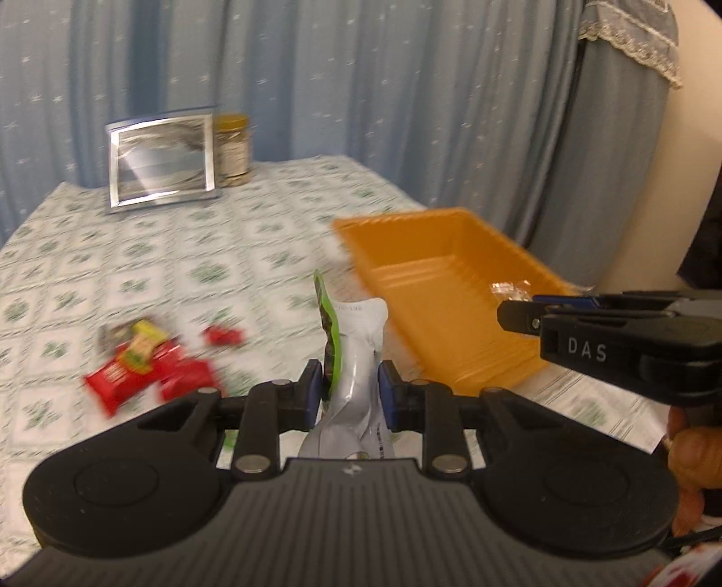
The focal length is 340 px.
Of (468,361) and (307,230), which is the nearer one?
(468,361)

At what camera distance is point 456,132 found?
3.356ft

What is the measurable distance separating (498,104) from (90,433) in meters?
1.397

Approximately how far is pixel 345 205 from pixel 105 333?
0.429 m

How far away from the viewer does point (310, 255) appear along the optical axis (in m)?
0.443

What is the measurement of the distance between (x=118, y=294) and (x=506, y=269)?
1.591ft

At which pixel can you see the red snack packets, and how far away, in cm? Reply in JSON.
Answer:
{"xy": [145, 380], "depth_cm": 24.8}

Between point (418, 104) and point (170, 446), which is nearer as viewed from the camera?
point (170, 446)

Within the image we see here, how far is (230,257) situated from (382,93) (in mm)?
730

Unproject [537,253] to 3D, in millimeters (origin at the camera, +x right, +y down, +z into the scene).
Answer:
(778, -137, 1256)

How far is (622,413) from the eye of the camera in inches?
10.17

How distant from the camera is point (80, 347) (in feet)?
0.879

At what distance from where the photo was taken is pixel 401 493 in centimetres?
5.2

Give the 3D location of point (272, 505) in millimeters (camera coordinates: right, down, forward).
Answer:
(-14, 38, 48)

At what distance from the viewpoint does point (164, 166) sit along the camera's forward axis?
1.637 feet

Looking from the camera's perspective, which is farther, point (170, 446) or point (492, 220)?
point (492, 220)

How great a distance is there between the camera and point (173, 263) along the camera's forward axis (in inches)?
15.69

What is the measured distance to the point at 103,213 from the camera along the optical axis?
496mm

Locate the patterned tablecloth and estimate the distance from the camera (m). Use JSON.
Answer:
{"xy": [190, 253], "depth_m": 0.419}

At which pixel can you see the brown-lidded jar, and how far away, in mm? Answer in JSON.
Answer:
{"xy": [233, 151], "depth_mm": 587}
